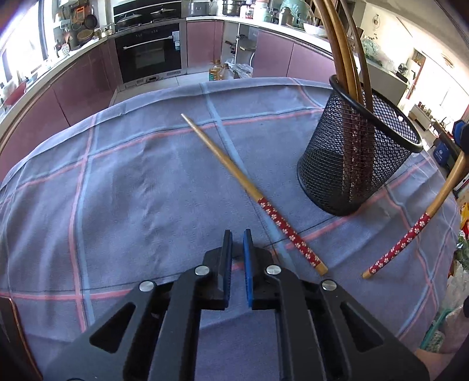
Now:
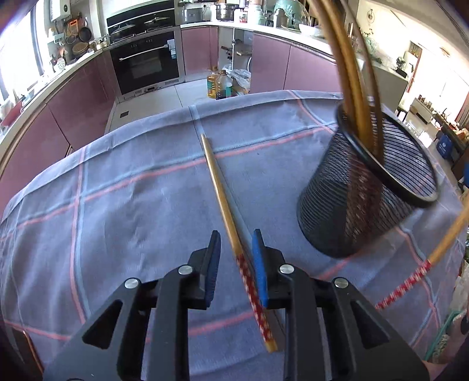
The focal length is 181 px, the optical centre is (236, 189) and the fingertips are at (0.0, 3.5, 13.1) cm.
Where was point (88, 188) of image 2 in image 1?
[97, 147]
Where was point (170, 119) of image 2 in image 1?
[181, 92]
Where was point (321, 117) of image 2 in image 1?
[319, 101]
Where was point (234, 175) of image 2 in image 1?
[240, 139]
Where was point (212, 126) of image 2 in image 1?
[220, 100]
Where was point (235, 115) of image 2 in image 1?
[241, 93]
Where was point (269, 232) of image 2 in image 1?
[273, 187]
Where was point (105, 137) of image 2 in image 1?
[117, 105]
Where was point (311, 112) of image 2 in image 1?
[309, 96]
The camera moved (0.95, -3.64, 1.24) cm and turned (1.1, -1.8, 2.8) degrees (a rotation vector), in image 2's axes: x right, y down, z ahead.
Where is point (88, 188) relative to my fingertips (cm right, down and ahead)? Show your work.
Match in image 1: (97, 147)
Lens distortion: too large to triangulate
Depth ≈ 15.7 cm
Right of the camera ≈ -17.1 cm
Down from the camera ≈ -0.1 cm
Offset = (right, down, depth) - fingertips = (-17.1, -0.1, 15.7) - (0.0, 3.5, 13.1) = (-17.1, -3.6, 2.6) cm
Between the fingers? no
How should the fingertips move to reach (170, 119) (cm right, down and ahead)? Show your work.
Match in image 1: (181, 92)
Lens distortion: too large to triangulate
Depth ≈ 21.0 cm
Right of the camera ≈ -8.5 cm
Down from the camera ≈ -9.0 cm
Offset = (right, down, depth) - fingertips = (-8.5, -9.0, 21.0) - (0.0, 3.5, 13.1) = (-8.5, -12.5, 7.9) cm
Between the fingers? no
